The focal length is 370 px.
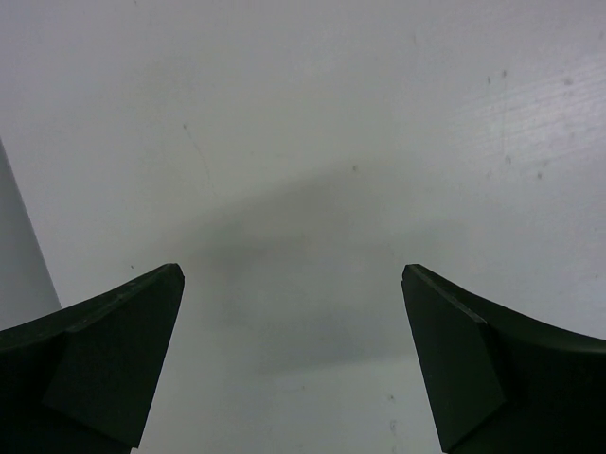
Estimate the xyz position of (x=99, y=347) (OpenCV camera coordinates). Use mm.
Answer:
(-52, 30, 90)

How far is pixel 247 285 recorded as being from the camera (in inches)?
10.23

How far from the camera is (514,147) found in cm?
19.8

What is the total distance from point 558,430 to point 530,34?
0.656ft

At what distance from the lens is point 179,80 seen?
25.3 centimetres

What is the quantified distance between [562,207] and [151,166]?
10.51 inches

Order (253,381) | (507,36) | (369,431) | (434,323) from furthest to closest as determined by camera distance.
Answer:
1. (253,381)
2. (369,431)
3. (507,36)
4. (434,323)

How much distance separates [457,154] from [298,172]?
0.10 m

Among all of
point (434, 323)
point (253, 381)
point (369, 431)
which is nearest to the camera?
point (434, 323)

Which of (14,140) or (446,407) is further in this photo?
(14,140)

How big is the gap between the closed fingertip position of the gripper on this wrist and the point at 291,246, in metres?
0.10

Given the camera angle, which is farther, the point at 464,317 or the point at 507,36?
the point at 507,36

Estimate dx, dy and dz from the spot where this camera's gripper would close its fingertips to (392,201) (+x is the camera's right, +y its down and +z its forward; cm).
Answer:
(5.8, -3.2, 7.2)

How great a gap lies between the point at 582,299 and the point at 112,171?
1.069 ft

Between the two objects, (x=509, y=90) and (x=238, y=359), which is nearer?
(x=509, y=90)

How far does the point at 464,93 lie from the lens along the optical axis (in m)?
0.20

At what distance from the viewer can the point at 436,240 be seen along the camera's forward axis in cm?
21.7

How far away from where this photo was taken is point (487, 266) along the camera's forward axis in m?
0.21

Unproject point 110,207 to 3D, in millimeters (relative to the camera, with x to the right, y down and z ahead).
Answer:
(-156, -16, 287)

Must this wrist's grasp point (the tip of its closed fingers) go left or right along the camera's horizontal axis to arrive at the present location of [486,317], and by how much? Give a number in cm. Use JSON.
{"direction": "right", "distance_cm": 4.9}

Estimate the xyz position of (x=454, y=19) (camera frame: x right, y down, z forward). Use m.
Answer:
(0.081, -0.114, 0.198)

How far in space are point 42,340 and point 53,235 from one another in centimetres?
29.0

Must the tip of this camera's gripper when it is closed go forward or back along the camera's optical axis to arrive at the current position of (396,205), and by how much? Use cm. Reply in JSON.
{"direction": "forward", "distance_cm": 7.2}

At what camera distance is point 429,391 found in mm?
119

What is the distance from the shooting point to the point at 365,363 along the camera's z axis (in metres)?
0.24

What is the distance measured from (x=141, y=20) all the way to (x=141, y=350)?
243mm

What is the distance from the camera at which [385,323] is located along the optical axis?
23.3 cm
